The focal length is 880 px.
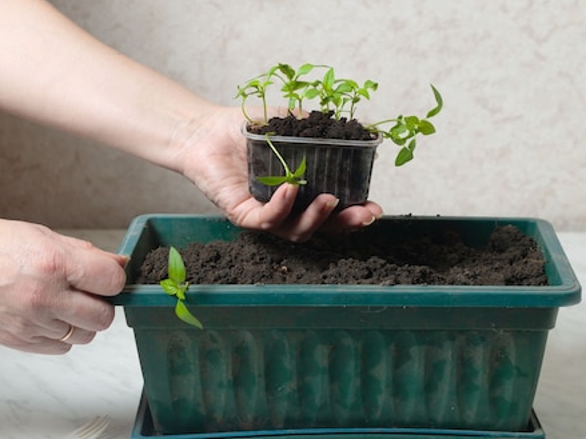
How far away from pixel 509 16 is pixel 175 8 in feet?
1.76

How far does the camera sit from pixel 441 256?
3.17 ft

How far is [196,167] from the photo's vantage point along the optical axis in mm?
1027

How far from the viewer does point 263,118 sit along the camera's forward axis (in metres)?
1.02

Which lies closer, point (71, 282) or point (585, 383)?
point (71, 282)

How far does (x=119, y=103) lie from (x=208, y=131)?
4.2 inches

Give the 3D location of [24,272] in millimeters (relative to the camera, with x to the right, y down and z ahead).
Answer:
(-242, 48, 805)

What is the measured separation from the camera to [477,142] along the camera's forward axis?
1474 millimetres

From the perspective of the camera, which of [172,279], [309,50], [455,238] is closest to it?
[172,279]

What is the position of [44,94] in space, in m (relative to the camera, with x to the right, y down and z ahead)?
(-0.28, -0.14, 1.02)

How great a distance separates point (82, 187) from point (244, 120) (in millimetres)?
600

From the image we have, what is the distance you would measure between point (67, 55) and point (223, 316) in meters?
0.39

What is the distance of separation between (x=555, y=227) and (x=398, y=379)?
30.3 inches

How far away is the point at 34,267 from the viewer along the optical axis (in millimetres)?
802

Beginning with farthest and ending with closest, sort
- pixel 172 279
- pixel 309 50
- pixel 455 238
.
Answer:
1. pixel 309 50
2. pixel 455 238
3. pixel 172 279

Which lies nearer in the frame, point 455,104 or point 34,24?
point 34,24

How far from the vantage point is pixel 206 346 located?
85cm

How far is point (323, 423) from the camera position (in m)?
0.89

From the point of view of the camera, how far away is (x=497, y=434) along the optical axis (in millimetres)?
881

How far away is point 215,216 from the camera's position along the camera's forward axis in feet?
3.34

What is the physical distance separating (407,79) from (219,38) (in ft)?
1.03

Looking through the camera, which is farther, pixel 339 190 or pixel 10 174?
pixel 10 174

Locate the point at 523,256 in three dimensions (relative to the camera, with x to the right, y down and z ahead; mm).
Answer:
(253, 41, 948)
